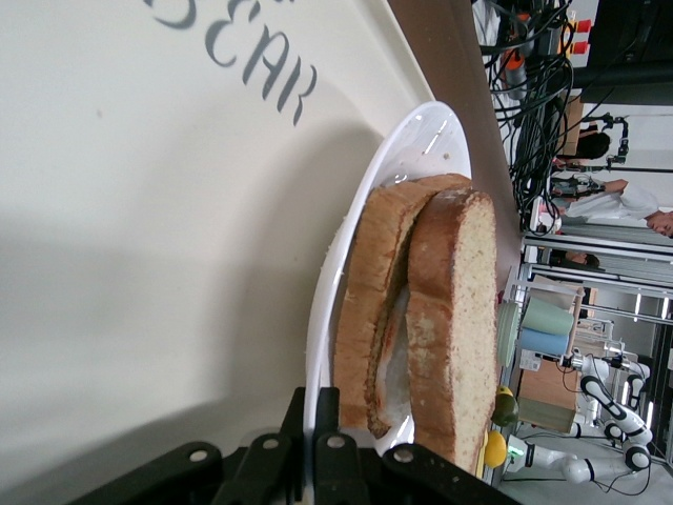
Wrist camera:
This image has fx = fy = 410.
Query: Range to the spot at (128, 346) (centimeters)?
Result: The spot at (128, 346) sits about 12.1 cm away.
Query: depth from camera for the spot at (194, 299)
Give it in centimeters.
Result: I'd estimate 14.0 cm.
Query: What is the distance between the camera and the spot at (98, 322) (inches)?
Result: Somewhere near 4.4 in.
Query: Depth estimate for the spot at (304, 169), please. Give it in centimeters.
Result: Around 18.6 cm.
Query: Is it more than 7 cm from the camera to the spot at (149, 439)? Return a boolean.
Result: true
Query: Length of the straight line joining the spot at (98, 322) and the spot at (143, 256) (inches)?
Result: The distance is about 0.9 in.
